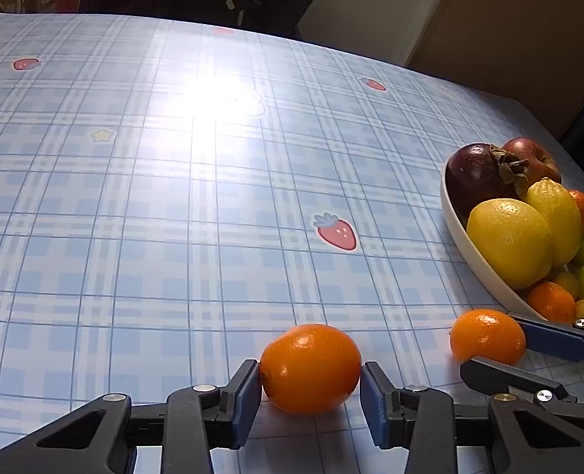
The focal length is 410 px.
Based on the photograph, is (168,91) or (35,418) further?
(168,91)

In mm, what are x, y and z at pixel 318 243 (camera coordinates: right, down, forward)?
(14, 4, 222)

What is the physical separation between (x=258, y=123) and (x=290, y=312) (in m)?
0.159

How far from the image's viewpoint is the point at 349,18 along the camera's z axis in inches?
45.15

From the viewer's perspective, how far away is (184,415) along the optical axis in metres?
0.082

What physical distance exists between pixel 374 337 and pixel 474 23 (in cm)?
57.9

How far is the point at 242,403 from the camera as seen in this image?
0.329 feet

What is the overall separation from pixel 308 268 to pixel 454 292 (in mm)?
91

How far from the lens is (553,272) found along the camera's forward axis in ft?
0.782

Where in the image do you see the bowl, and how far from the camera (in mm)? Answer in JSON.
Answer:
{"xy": [460, 231], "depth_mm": 231}

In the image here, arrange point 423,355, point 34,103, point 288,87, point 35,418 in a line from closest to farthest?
point 35,418
point 423,355
point 34,103
point 288,87

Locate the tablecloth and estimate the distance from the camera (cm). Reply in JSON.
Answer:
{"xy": [98, 204], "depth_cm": 19.8}

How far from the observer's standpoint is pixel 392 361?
18.3 centimetres

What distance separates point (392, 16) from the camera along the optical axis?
1104 millimetres

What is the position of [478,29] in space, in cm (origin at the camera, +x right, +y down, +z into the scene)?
(29.2, -34.1, 53.7)

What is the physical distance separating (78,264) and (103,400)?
105 mm

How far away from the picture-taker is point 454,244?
24.6 centimetres

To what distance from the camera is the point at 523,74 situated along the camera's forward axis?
0.556 metres

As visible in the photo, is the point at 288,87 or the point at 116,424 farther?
the point at 288,87
